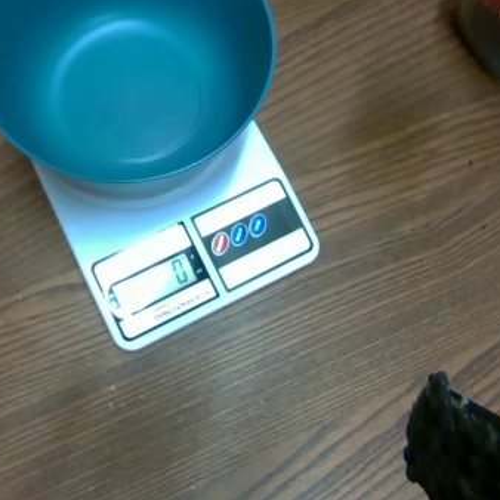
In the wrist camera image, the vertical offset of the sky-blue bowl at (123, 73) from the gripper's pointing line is 2.9 centimeters up.
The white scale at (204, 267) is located 22.5 centimeters from the end effector's fingertips.
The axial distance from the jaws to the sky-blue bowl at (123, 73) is 27.0 centimeters.
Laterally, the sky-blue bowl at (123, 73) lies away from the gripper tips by 4.6 centimeters left.
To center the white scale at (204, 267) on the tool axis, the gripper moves 0.9 centimeters right and 8.5 centimeters down.
